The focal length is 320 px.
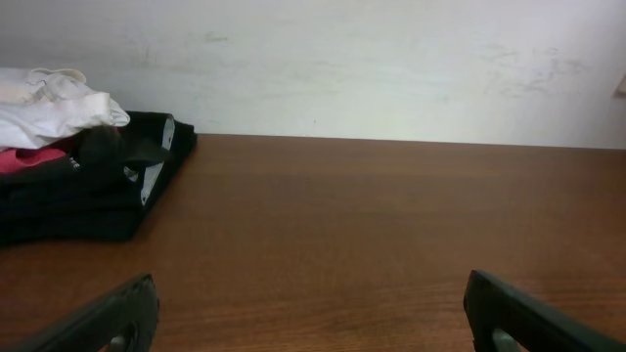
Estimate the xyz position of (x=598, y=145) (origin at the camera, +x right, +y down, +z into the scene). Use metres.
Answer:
(0.698, -0.078, 0.774)

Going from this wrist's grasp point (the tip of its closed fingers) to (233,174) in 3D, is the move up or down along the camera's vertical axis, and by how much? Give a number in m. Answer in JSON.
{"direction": "up", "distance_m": 0.037}

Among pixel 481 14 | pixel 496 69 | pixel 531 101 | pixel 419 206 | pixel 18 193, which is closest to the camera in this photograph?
pixel 18 193

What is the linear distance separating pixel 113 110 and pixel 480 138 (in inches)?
27.55

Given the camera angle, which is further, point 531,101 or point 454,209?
point 531,101

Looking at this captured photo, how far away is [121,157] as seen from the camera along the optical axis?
0.345 m

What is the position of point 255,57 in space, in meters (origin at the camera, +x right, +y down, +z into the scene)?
(-0.102, -0.207, 0.550)

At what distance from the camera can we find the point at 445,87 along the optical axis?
25.08 inches

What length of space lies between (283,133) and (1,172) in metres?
0.412

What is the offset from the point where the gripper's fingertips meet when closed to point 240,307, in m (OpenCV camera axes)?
(-0.066, 0.084, 0.188)

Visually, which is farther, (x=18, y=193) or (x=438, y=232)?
(x=438, y=232)

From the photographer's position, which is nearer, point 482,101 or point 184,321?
point 184,321

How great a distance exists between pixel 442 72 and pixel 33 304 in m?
0.679

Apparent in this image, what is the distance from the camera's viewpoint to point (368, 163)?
1.856 feet

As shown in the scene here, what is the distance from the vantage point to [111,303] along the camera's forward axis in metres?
0.074

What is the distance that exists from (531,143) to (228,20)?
0.714 metres

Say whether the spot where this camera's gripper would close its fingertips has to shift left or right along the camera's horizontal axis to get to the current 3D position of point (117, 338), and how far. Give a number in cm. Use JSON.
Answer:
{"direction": "left", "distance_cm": 4.9}

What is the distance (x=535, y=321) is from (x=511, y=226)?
1.463ft

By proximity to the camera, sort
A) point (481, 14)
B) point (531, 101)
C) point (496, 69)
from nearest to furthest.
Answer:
point (481, 14), point (496, 69), point (531, 101)

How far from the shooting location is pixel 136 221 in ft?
1.068

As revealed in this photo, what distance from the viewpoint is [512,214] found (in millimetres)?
474

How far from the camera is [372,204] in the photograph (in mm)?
454

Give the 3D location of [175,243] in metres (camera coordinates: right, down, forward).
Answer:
(-0.150, 0.073, 0.342)

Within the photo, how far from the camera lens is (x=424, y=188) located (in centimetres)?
51.1

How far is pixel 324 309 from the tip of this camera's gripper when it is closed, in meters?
0.216

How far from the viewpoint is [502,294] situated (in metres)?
0.077

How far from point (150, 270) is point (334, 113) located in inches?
16.99
